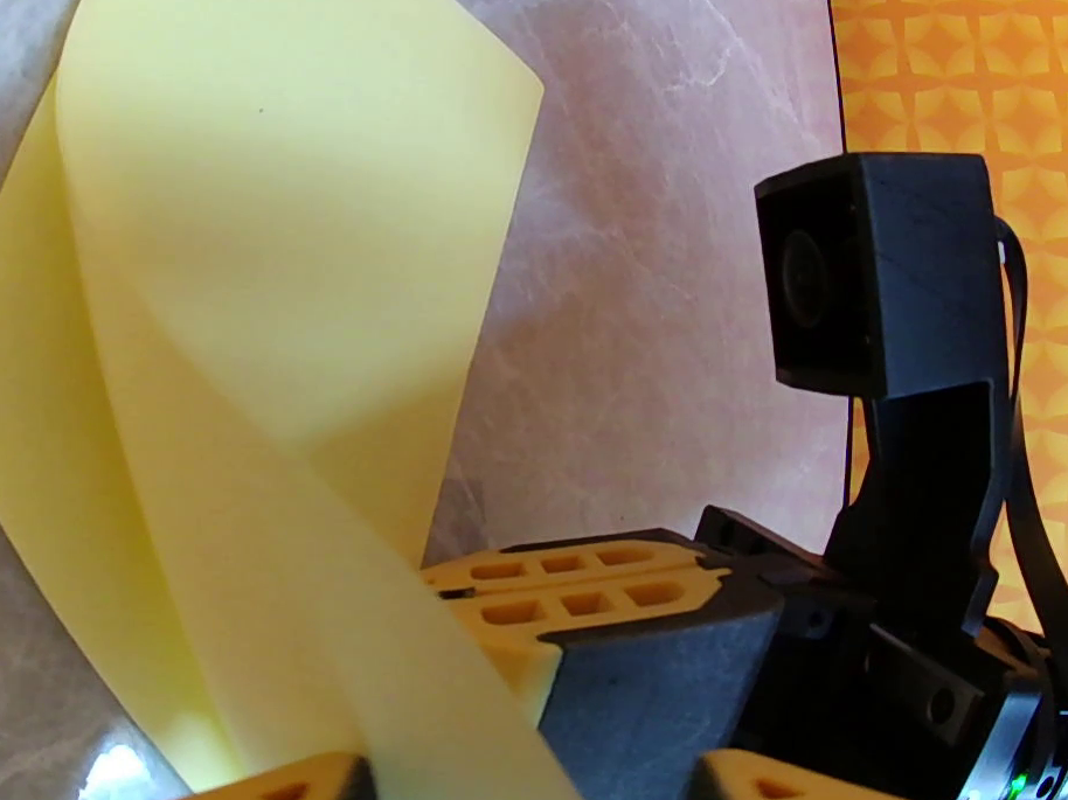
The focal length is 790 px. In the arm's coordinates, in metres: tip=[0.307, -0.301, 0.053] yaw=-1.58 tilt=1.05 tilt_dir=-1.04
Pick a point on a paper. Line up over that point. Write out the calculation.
Paper: pixel (291, 131)
Going straight down, the gripper lands at: (247, 675)
Error right in the picture ≈ 0.008 m
Error up in the picture ≈ 0.087 m
Picture right, in the arm's axes = (cos(yaw), sin(yaw)) = (cos(-1.58), sin(-1.58)) = (-0.009, -1.000)
Picture up, in the arm's axes = (-sin(yaw), cos(yaw)) = (1.000, -0.009)
Move = error right × picture right + error up × picture up = 0.008 × (-0.009, -1.000) + 0.087 × (1.000, -0.009) = (0.087, -0.009) m
Goal = tip + move = (0.307, -0.301) + (0.087, -0.009) = (0.394, -0.310) m
Distance to move = √(0.087² + (-0.009)²) = 0.087 m
Lined up before moving (within 0.02 m)? 0.087 ≥ 0.02, so no
